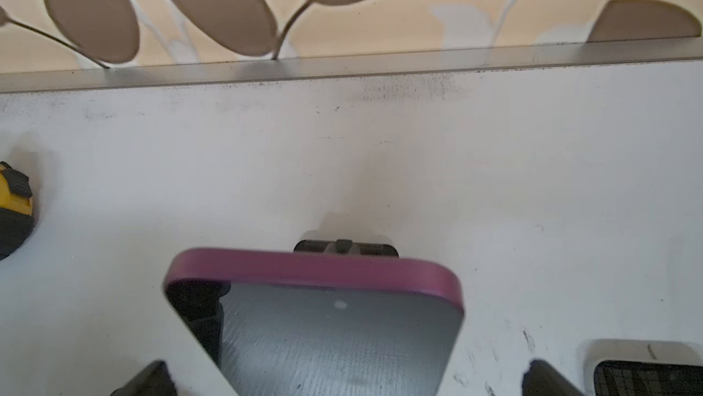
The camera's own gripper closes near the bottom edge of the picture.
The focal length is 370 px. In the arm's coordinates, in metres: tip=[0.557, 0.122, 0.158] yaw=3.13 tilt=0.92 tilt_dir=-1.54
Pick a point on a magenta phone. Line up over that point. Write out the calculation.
Magenta phone: at (338, 336)
Spot straight below the gripper: (347, 378)
Gap right in the image: about -0.002 m
Gap up in the image: about 0.010 m
Image right, in the arm's axes = (cos(yaw), sin(yaw)) = (cos(3.13), sin(3.13)) = (-1.000, 0.012)
Image up, in the arm's axes = (-sin(yaw), cos(yaw)) = (-0.012, -1.000)
Move = gap right * image right + gap up * image up = -0.002 * (-1.000, 0.012) + 0.010 * (-0.012, -1.000) = (0.002, -0.010) m
Goal = tip + move = (0.557, 0.122) + (0.002, -0.010) = (0.559, 0.112) m
Length of the move = sqrt(0.002^2 + (-0.010)^2) = 0.010 m
Already lined up (within 0.02 m)? 0.010 < 0.02, so yes
